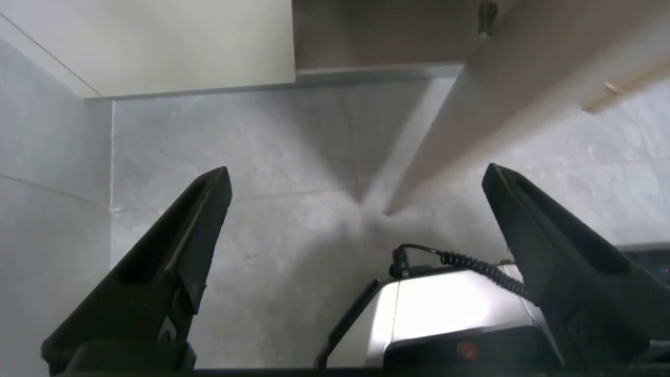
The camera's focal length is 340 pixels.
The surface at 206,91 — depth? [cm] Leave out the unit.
84.4
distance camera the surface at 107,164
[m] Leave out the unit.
0.770
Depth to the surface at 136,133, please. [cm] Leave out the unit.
80.8
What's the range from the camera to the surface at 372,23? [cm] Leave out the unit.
72.4
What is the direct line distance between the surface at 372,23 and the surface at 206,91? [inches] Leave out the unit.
16.8
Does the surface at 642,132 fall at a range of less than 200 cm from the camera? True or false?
True.
